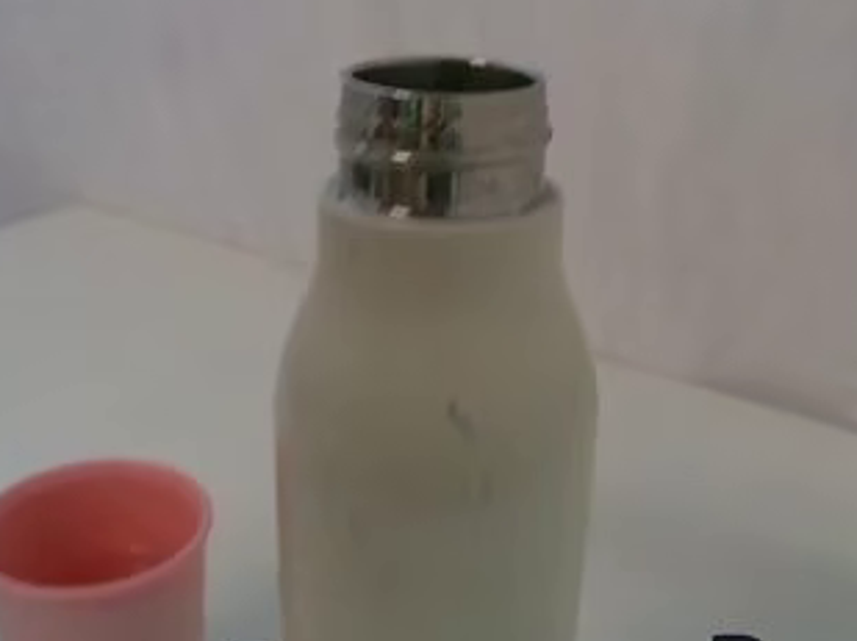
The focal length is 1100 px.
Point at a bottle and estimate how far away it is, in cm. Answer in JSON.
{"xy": [436, 375], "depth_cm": 18.6}
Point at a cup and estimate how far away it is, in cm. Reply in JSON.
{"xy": [92, 548], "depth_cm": 34.4}
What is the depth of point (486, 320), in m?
0.184
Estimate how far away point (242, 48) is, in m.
0.667
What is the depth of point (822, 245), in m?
0.516
